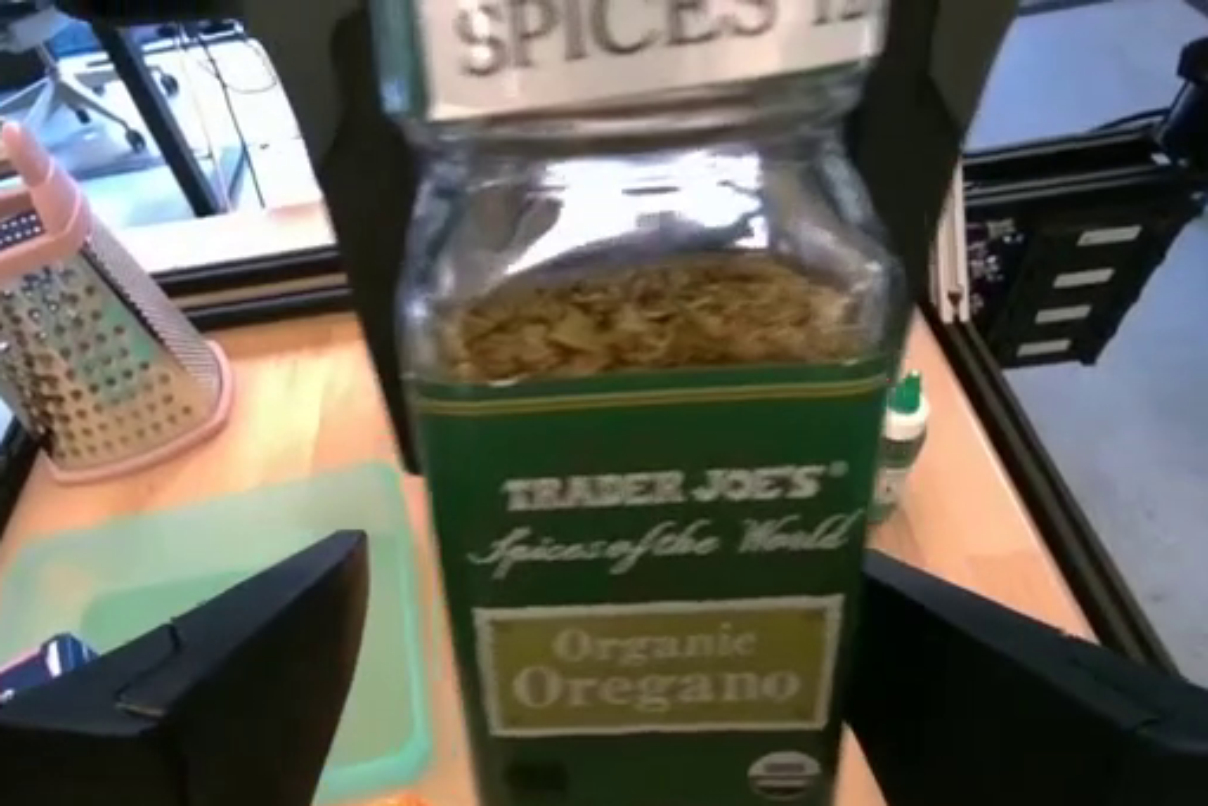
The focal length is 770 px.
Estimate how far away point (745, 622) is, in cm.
7.2
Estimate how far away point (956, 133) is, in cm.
7.8
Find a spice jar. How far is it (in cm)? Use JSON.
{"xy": [653, 306], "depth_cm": 6.1}
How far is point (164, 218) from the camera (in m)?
2.419
